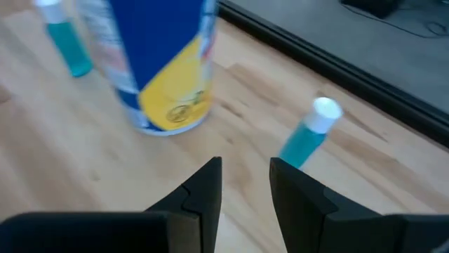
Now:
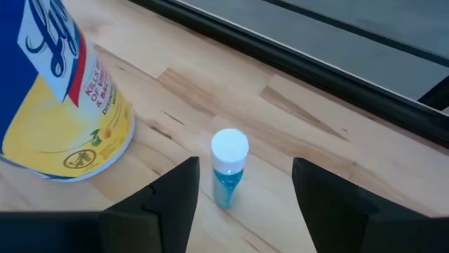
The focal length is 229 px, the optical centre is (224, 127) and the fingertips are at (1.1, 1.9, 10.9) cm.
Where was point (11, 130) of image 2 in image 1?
[163, 69]
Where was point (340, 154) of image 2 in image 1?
[382, 151]
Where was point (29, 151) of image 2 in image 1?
[158, 93]
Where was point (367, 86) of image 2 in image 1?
[403, 100]
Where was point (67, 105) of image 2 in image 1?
[199, 63]
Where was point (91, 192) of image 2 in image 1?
[173, 149]
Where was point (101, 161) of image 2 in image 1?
[189, 121]
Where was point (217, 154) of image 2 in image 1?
[319, 111]
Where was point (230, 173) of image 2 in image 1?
[319, 132]
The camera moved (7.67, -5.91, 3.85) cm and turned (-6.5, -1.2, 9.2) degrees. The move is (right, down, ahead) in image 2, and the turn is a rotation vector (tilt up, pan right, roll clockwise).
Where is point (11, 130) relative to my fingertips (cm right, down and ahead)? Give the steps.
Match in image 1: (163, 69)
Lens distortion: small
With the camera's turn undone = (163, 69) rotated by (6.5, 1.2, -9.2) degrees = (155, 52)
Shift in x = 155 - 11 = 144 px
Pixels from centre = 155 - 224 = -69 px
Depth = (focal length * move right - pixels from centre * move ahead) / shift = (229 * 7.67 - (-69) * 3.85) / 144 = (1756.43 - (-265.65)) / 144 = 2022.08 / 144 = 14.0 cm
Right of the camera: about -13.2 cm
Down from the camera: about 0.2 cm
Offset = (right, down, depth) - fingertips = (-13.2, 0.2, 14.0) - (1.1, 1.9, 10.9) = (-14.3, -1.7, 3.1) cm
If I closed now, would that point be between the fingertips? no
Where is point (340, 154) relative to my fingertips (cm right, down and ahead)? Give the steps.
Match in image 1: (382, 151)
Lens distortion: small
With the camera's turn undone = (382, 151) rotated by (6.5, 1.2, -9.2) degrees = (389, 99)
Shift in y = 99 - 154 = -55 px
Pixels from centre = 99 - 127 = -28 px
Depth = (focal length * move down - pixels from centre * move ahead) / shift = (229 * (-5.91) - (-28) * 3.85) / (-55) = (-1353.39 - (-107.8)) / (-55) = -1245.59 / (-55) = 22.6 cm
Right of the camera = (x - centre x) * depth / focal length = (340 - 224) * 22.6 / 229 = 11.4 cm
Down from the camera = (y - centre y) * depth / focal length = (154 - 127) * 22.6 / 229 = 2.7 cm
Offset = (right, down, depth) - fingertips = (11.4, 2.7, 22.6) - (1.1, 1.9, 10.9) = (10.3, 0.8, 11.7) cm
If I closed now, would that point be between the fingertips? no
